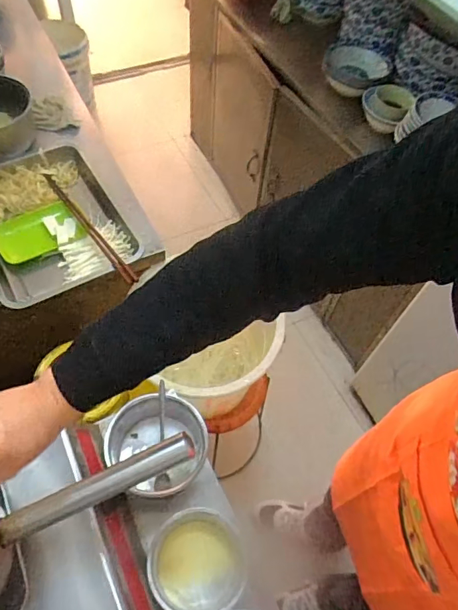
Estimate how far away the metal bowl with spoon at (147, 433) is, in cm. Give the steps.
Edge pixels: (155, 392), (155, 498)
True size across the line of sight ~ 17.3 cm
Apparent size = 498 - 392 = 106 px
Focal length ~ 460 px
Depth = focal length * true size / apparent size = 460 * 17.3 / 106 = 75.1 cm
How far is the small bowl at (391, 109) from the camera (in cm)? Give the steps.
Edge pixels: (361, 101), (415, 101)
True size across the line of sight ~ 15.2 cm
Apparent size = 415 - 361 = 54 px
Depth = focal length * true size / apparent size = 460 * 15.2 / 54 = 129.5 cm
